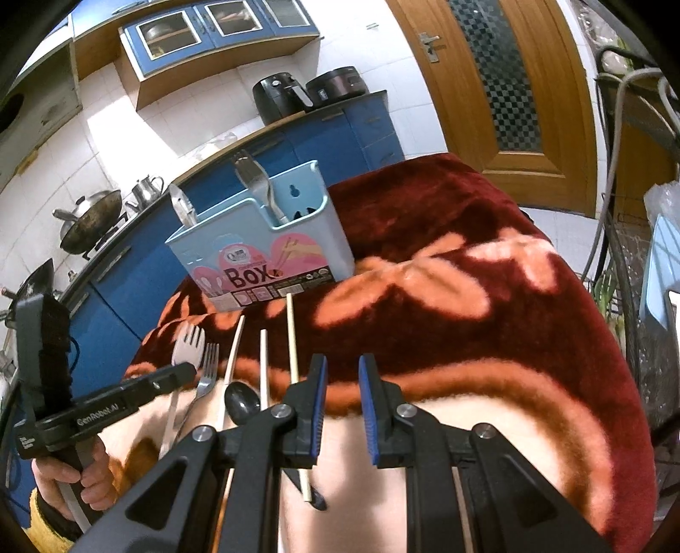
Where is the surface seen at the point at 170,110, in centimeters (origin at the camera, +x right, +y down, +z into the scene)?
(-85.0, -91.8, 83.9)

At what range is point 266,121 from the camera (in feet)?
3.501

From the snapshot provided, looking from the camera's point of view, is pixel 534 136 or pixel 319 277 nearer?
pixel 319 277

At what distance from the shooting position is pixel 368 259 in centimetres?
28.5

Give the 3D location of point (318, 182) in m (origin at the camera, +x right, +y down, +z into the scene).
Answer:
(-0.021, -0.106, 0.228)

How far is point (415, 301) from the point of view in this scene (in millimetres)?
187

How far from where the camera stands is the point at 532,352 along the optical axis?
0.385 feet

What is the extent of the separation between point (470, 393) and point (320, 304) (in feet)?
0.486

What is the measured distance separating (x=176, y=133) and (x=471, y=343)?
143.5 centimetres

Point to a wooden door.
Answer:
[510, 85]

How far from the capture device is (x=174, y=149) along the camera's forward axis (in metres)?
0.931

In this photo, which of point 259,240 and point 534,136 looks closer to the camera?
point 259,240

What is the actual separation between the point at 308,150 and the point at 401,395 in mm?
1064

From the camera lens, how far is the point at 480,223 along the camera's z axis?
23.1 cm

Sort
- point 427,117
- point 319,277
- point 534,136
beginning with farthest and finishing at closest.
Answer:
point 427,117 > point 534,136 > point 319,277

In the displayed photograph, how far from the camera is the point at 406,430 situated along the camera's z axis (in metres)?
0.073

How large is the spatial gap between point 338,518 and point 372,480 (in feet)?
0.093

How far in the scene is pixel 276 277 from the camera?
25.7 centimetres
